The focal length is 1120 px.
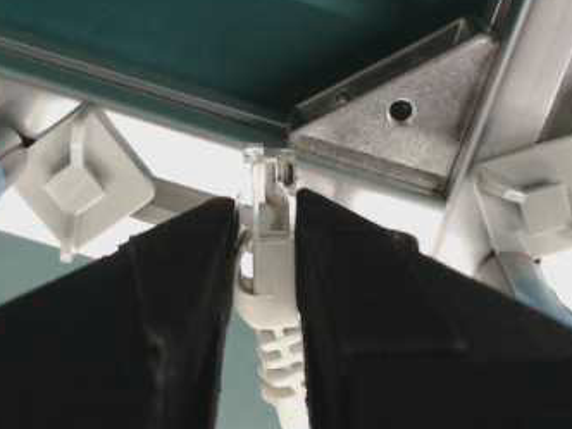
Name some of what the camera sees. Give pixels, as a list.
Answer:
- cable (273, 348)

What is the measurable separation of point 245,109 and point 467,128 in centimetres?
4.6

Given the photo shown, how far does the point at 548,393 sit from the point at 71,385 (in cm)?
3.6

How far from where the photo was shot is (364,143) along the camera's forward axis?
0.655 ft

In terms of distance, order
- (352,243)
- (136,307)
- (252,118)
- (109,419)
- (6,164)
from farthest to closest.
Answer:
(252,118) → (6,164) → (352,243) → (136,307) → (109,419)

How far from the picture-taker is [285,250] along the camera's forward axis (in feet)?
0.514

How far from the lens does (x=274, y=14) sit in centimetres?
21.7

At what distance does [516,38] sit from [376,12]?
0.037m

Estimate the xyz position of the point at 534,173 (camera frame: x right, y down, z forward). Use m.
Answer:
(0.043, -0.007, 0.192)

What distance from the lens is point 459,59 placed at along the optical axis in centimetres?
19.3

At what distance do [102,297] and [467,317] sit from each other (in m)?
0.033

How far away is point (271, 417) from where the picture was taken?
0.248 meters

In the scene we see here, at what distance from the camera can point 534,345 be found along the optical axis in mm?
94

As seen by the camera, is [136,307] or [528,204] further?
[528,204]

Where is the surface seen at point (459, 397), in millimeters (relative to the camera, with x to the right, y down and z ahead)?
(13, 14, 84)

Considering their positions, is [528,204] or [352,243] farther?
[528,204]

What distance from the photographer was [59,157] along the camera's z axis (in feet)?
0.629

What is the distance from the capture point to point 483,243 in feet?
0.652
